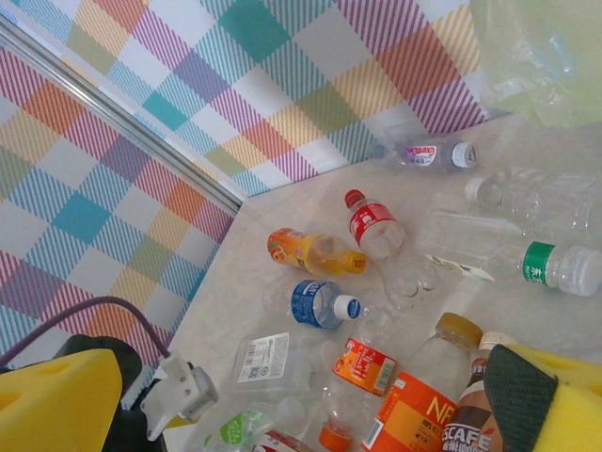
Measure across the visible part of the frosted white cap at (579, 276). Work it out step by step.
Physical size ≈ 3.9 cm
Endpoints: (575, 294), (586, 247)
Size in the image = √((586 − 575)² + (294 − 247)²) = 48 px
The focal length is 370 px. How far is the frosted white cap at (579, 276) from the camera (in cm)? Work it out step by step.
Distance from the camera = focal length × physical size ÷ size in the image = 370 × 3.9 ÷ 48 = 30.1 cm
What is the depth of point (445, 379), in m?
0.330
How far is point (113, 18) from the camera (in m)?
0.636
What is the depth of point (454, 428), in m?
0.281
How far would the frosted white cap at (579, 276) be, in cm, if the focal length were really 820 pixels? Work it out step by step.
Distance from the camera = focal length × physical size ÷ size in the image = 820 × 3.9 ÷ 48 = 66.6 cm
